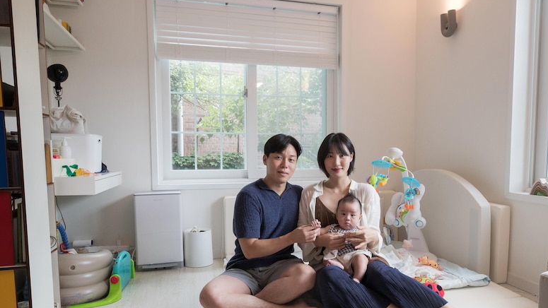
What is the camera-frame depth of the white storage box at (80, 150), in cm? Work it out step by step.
Edges: (52, 145), (102, 145)
Real span parallel to the image plane ≈ 29.8 cm
Apparent span = 102 − 52 = 50 px
Focal length ≈ 400 px
Depth = focal length × real span / apparent span = 400 × 29.8 / 50 = 238.4 cm
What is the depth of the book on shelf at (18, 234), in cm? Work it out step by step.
Edges: (17, 198), (19, 263)
Real span parallel to the image plane ≈ 28.0 cm
Apparent span = √((19 − 17)² + (263 − 198)²) = 65 px
Depth = focal length × real span / apparent span = 400 × 28.0 / 65 = 172.3 cm
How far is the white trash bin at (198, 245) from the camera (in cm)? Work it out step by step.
Edges: (195, 227), (195, 267)
Real span parallel to the image plane ≈ 29.7 cm
Apparent span = 267 − 227 = 40 px
Depth = focal length × real span / apparent span = 400 × 29.7 / 40 = 297.0 cm
